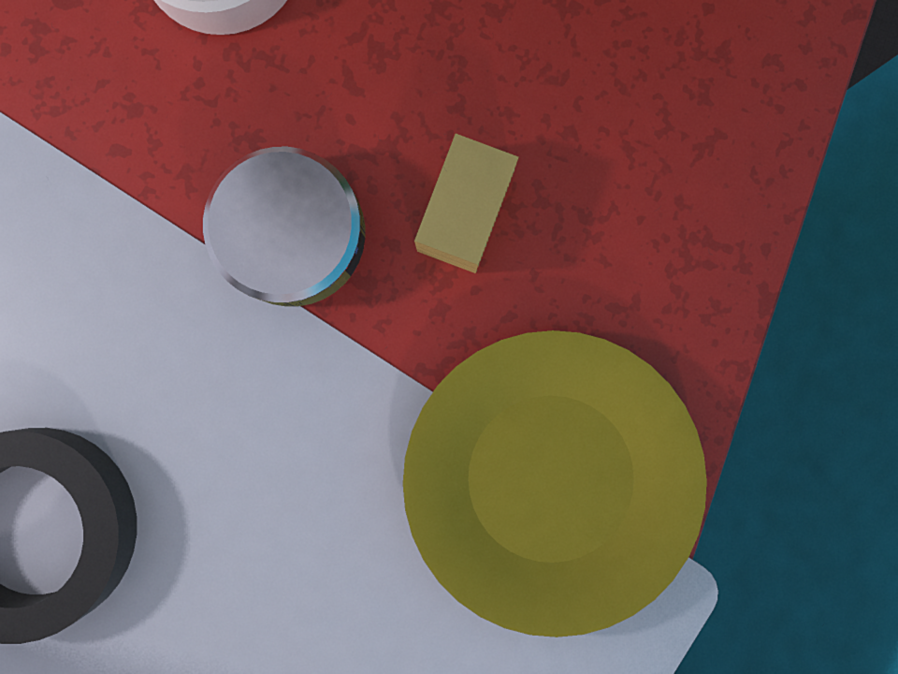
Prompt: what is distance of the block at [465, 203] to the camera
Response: The block at [465, 203] sits about 39.5 cm away.

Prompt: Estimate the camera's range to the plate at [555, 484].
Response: I'd say 42.0 cm.

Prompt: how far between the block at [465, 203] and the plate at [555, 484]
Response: approx 16.6 cm

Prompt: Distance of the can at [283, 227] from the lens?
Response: About 39.4 cm.

